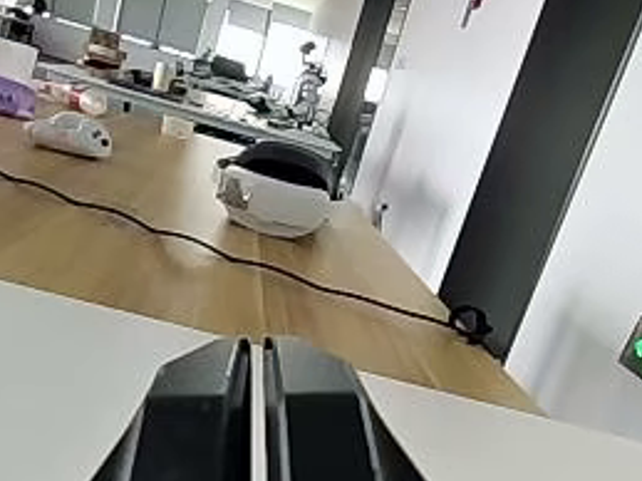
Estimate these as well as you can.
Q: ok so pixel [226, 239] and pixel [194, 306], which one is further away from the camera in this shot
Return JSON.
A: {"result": "pixel [226, 239]"}
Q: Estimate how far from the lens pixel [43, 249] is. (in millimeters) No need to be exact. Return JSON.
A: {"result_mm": 654}
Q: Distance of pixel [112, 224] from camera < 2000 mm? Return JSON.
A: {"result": true}
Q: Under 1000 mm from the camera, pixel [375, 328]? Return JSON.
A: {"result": true}
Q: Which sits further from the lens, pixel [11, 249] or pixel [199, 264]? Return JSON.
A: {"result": "pixel [199, 264]"}
